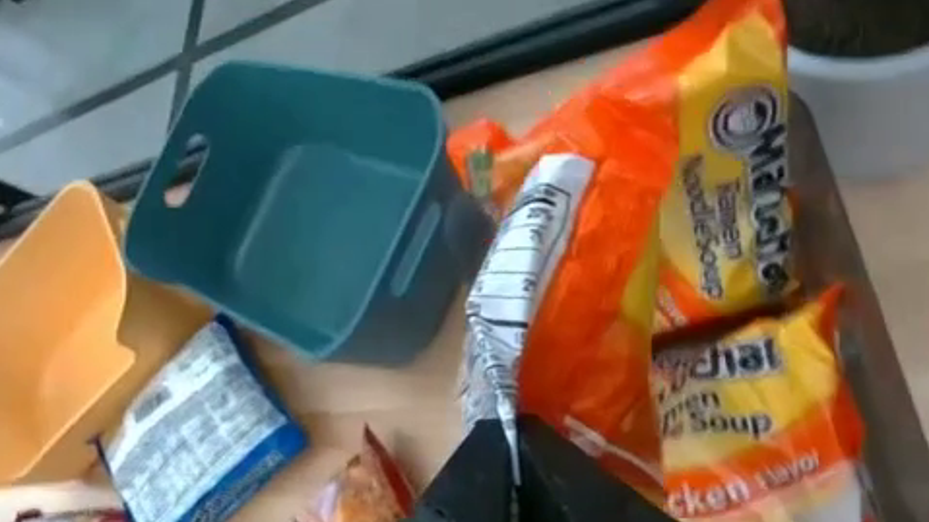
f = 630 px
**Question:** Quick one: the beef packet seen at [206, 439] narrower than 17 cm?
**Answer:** Yes

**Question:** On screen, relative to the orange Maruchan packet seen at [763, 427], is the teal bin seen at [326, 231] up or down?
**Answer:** Up

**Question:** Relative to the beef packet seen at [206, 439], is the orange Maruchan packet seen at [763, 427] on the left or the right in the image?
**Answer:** Right

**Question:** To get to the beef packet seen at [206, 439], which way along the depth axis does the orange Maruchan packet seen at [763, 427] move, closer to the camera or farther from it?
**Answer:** Farther

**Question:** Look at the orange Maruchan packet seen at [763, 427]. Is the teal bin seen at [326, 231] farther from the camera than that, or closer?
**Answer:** Farther

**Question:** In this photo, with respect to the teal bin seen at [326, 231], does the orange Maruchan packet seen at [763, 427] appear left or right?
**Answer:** Right

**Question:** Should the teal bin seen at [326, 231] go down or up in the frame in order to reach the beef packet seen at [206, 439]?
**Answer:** Down

